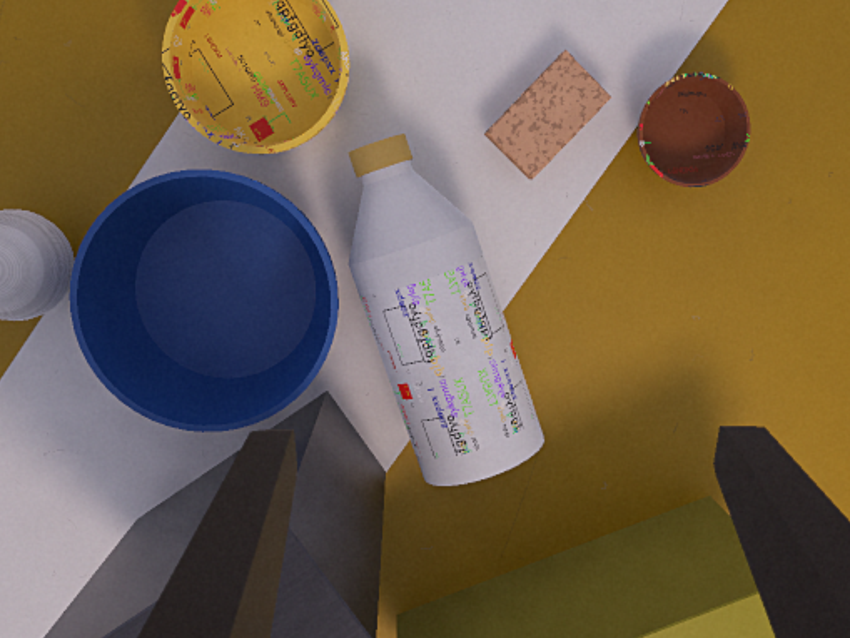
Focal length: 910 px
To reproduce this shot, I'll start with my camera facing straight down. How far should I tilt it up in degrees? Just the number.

9

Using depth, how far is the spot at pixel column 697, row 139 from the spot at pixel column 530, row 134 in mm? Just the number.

93

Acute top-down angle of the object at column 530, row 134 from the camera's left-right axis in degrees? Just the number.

46

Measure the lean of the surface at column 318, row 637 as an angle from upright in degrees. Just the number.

90

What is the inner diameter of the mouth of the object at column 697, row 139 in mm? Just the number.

55

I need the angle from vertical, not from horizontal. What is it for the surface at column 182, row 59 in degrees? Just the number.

8

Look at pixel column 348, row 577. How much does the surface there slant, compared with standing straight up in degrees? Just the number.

0

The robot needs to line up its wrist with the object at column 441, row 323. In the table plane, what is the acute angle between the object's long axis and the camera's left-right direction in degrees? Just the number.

71

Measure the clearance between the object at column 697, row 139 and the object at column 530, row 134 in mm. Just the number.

17

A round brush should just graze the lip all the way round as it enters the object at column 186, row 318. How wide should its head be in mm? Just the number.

121

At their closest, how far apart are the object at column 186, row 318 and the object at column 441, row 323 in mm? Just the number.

7

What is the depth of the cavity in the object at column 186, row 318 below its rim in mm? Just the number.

54

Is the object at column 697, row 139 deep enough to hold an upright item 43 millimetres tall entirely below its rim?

no

